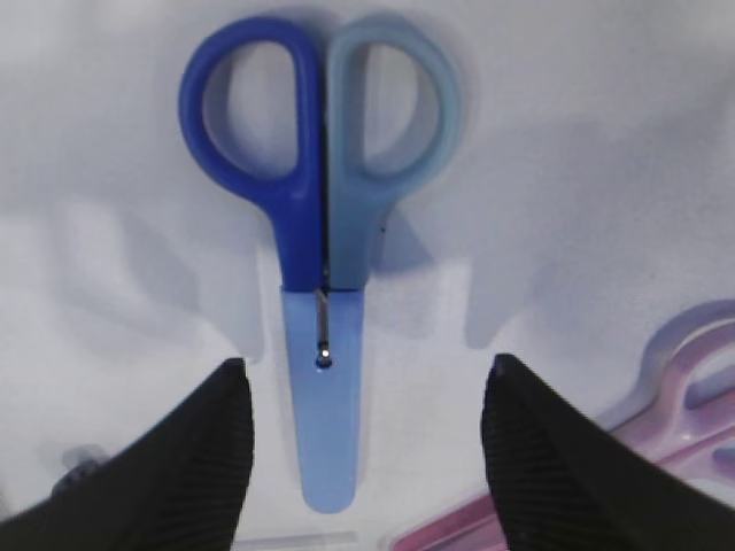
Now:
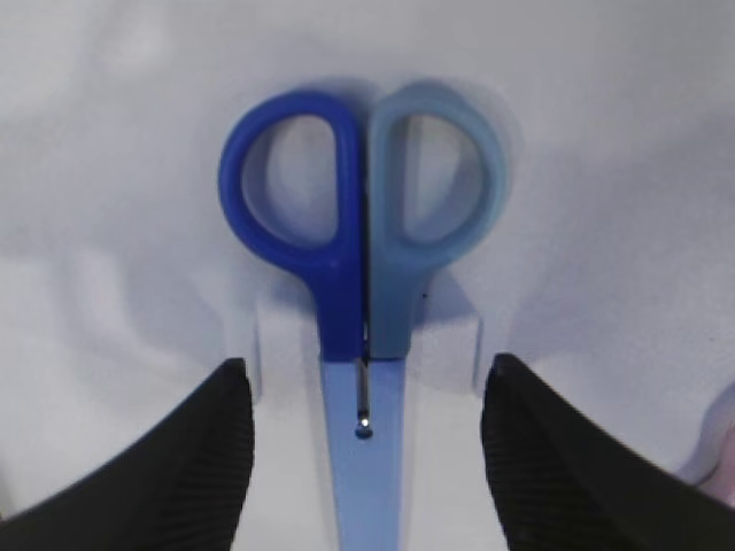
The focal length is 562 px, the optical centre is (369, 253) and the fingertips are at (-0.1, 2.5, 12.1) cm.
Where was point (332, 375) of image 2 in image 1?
[293, 306]
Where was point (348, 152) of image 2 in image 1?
[308, 81]
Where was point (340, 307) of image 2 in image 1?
[300, 237]
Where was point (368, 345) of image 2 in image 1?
[328, 276]
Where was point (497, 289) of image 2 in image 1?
[452, 225]
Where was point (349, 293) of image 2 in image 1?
[309, 223]
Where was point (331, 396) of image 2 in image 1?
[292, 326]
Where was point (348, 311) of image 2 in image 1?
[308, 242]
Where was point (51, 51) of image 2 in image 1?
out of view
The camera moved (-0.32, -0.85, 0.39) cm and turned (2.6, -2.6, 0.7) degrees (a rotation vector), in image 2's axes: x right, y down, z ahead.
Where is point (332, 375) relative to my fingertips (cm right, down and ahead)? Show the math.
Match in image 1: (293, 306)
Lens distortion: small
Without the rotation = (293, 306) rotated by (-2.6, 2.6, -0.7) degrees = (319, 332)
Disparity in y = 332 - 375 = -43 px
Pixels from centre = 332 - 253 = 79 px
Depth = (focal length * move down - pixels from centre * move ahead) / disparity = (562 * (-0.85) - 79 * 0.39) / (-43) = (-477.7 - 30.81) / (-43) = -508.51 / (-43) = 11.8 cm
Right of the camera = (x - centre x) * depth / focal length = (332 - 369) * 11.8 / 562 = -0.8 cm
Down from the camera = (y - centre y) * depth / focal length = (375 - 253) * 11.8 / 562 = 2.6 cm
From the fingertips = (right, down, depth) - fingertips = (-0.8, 2.6, 11.8) - (-0.1, 2.5, 12.1) = (-0.7, 0.1, -0.3) cm
Is that point where the fingertips would close? yes
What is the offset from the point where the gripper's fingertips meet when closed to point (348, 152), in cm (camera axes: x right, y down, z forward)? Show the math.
Match in image 1: (308, 81)
Lens distortion: small
Without the rotation = (308, 81) rotated by (-2.6, 2.6, -0.7) degrees = (332, 110)
Disparity in y = 110 - 152 = -42 px
Pixels from centre = 110 - 253 = -143 px
Depth = (focal length * move down - pixels from centre * move ahead) / disparity = (562 * (-0.85) - (-143) * 0.39) / (-42) = (-477.7 - (-55.77)) / (-42) = -421.93 / (-42) = 10.0 cm
Right of the camera = (x - centre x) * depth / focal length = (348 - 369) * 10.0 / 562 = -0.4 cm
Down from the camera = (y - centre y) * depth / focal length = (152 - 253) * 10.0 / 562 = -1.8 cm
From the fingertips = (right, down, depth) - fingertips = (-0.4, -1.8, 10.0) - (-0.1, 2.5, 12.1) = (-0.3, -4.3, -2.1) cm
Is that point where the fingertips would close? no
